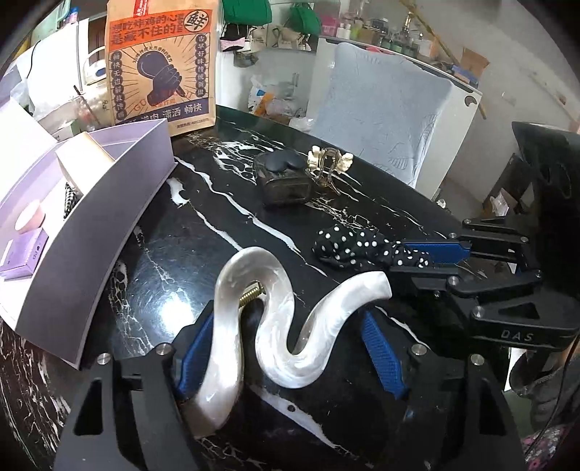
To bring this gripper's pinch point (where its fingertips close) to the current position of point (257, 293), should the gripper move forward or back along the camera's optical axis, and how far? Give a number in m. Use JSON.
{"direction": "back", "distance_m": 0.029}

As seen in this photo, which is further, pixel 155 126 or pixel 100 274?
pixel 155 126

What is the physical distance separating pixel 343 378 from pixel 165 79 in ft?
1.161

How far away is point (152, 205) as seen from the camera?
17.2cm

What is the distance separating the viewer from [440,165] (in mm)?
1171

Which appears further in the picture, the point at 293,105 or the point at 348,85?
the point at 293,105

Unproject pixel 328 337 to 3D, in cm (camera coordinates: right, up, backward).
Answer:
(1.6, -3.8, -8.5)

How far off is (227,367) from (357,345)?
3.10 inches

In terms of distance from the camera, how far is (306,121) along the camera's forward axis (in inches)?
56.53

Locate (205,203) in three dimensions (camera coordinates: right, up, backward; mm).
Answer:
(-72, 36, -180)

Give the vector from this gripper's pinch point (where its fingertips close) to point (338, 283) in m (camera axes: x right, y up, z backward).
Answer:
(0.033, 0.010, -0.014)

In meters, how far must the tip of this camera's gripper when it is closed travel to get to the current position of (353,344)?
0.046

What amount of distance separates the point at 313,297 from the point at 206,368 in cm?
7.9

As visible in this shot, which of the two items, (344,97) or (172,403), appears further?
(344,97)

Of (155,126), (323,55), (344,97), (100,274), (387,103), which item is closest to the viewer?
(100,274)

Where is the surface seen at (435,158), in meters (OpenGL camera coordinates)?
(0.970, 0.579, -1.166)

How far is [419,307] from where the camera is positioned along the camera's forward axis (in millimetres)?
137

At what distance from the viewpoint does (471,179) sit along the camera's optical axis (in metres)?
1.709

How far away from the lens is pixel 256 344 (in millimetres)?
82

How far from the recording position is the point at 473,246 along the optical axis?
0.423 ft

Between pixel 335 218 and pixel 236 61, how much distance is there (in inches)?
82.86

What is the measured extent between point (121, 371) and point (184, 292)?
76 millimetres

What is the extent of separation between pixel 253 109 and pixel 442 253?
2106 millimetres

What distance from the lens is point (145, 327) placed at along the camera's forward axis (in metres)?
0.108

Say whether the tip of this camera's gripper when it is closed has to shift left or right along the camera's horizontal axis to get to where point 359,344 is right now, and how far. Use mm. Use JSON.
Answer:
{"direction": "right", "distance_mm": 42}

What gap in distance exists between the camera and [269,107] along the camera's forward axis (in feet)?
5.467

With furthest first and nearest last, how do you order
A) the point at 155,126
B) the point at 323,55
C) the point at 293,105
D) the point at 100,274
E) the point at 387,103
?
the point at 293,105, the point at 323,55, the point at 387,103, the point at 155,126, the point at 100,274
